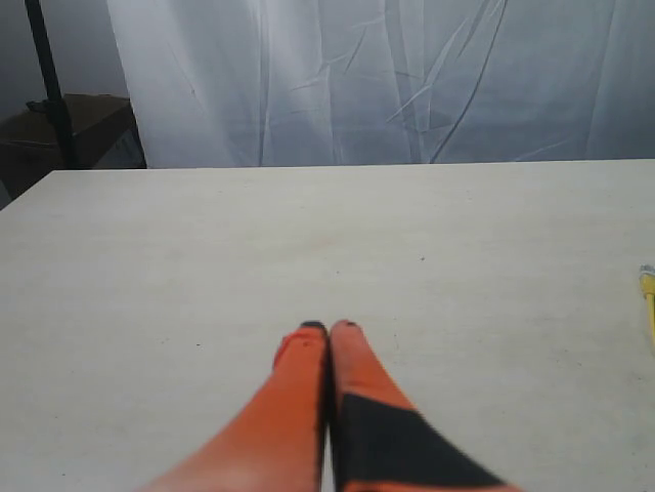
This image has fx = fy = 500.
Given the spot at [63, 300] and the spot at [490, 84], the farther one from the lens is the spot at [490, 84].
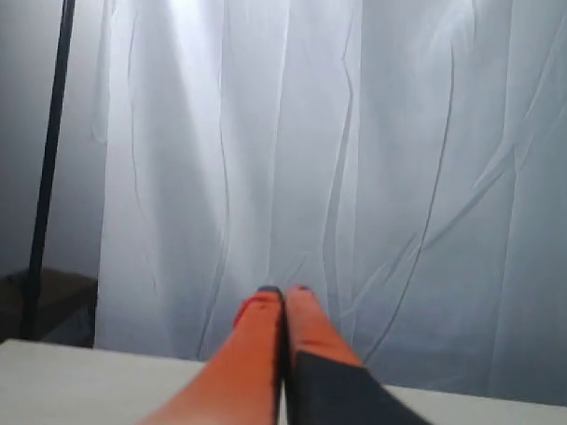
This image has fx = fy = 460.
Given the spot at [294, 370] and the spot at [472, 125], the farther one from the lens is the spot at [472, 125].
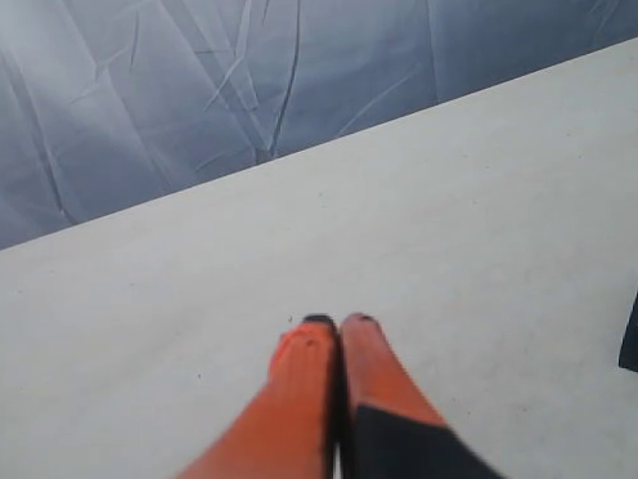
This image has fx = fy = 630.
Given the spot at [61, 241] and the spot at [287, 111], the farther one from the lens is the spot at [287, 111].
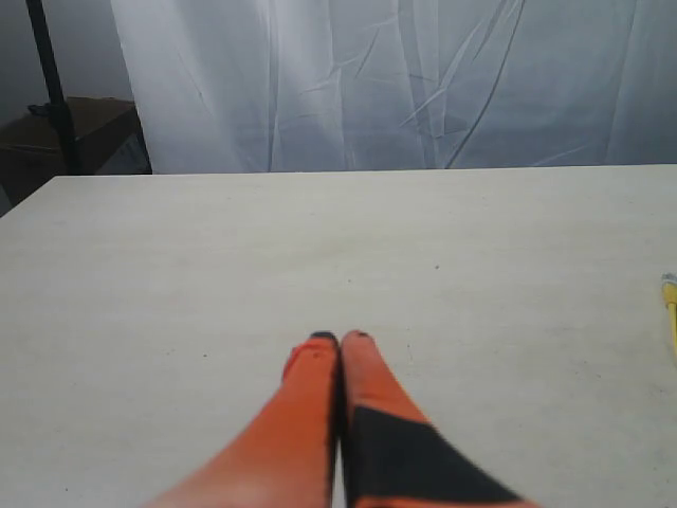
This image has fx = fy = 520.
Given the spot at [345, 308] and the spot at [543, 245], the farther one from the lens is the spot at [543, 245].
